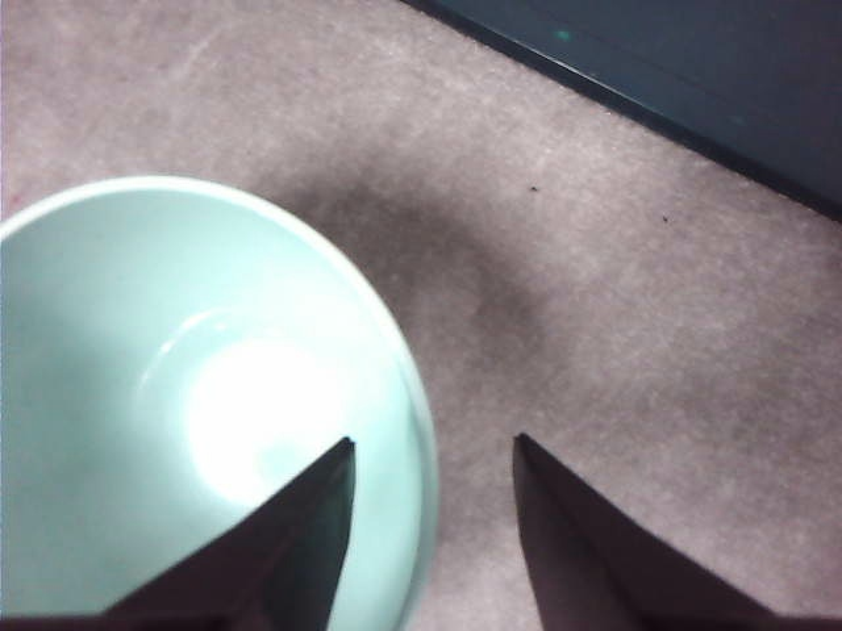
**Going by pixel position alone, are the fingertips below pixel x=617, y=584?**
no

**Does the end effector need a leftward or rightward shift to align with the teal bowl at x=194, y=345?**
left

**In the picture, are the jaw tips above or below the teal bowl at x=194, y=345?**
below

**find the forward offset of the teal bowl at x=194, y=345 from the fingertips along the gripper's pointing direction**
4.4 centimetres

